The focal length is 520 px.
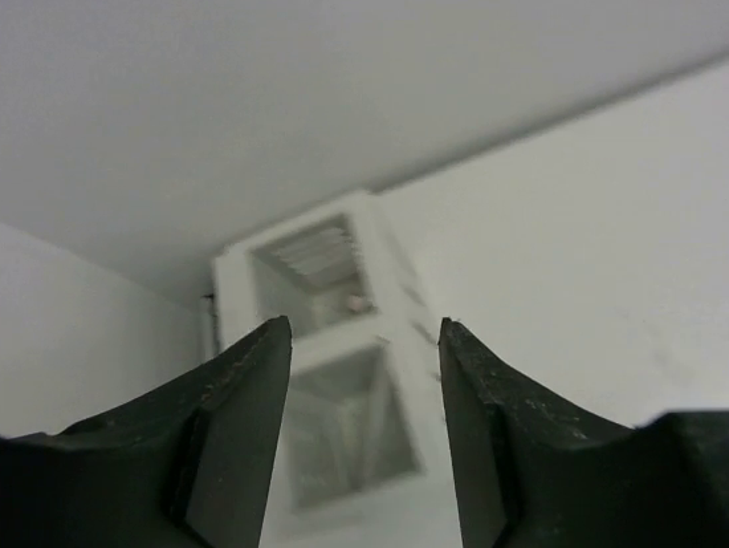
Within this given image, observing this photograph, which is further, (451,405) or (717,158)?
(717,158)

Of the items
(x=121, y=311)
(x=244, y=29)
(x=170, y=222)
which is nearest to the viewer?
(x=244, y=29)

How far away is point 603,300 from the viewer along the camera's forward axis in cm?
38.6

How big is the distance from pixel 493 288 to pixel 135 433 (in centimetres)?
37.4

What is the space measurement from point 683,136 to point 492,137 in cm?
15.4

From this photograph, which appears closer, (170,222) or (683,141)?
(683,141)

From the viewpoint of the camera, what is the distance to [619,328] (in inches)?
14.76

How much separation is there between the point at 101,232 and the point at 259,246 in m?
0.207

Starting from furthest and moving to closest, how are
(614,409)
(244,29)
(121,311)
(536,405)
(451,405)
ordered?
(121,311), (614,409), (244,29), (451,405), (536,405)

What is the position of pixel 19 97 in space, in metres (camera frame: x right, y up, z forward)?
(-0.222, 0.114, 0.340)

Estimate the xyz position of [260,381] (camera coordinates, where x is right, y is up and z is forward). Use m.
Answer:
(-0.023, -0.023, 0.115)

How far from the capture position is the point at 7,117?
35.2cm

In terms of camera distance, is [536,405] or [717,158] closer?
[536,405]

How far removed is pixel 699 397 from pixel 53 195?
50.5 centimetres

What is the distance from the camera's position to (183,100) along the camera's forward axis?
0.365m

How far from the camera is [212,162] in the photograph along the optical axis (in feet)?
1.388

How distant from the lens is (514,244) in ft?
1.397

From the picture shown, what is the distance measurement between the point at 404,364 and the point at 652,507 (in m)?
0.257

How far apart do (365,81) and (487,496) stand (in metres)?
0.348

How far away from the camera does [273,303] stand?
368mm

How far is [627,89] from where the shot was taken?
0.432 meters

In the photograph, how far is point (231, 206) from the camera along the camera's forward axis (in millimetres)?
478

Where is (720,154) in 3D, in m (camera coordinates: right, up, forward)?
(0.279, 0.093, 0.389)
